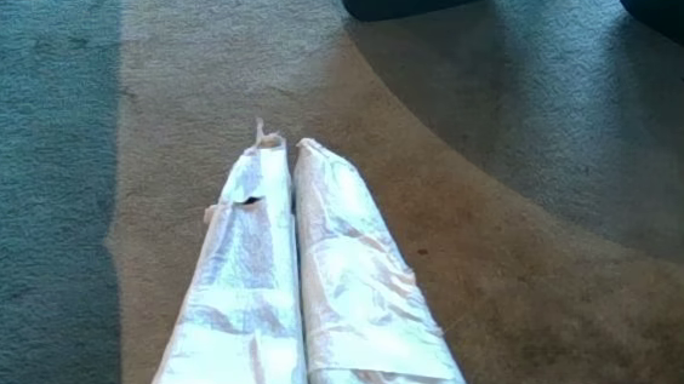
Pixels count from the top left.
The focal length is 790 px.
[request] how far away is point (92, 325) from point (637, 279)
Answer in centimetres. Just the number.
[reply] 58.6
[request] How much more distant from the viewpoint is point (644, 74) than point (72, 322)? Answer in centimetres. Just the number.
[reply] 28.8
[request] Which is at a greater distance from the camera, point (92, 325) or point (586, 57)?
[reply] point (586, 57)
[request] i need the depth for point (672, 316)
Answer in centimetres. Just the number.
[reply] 89.1
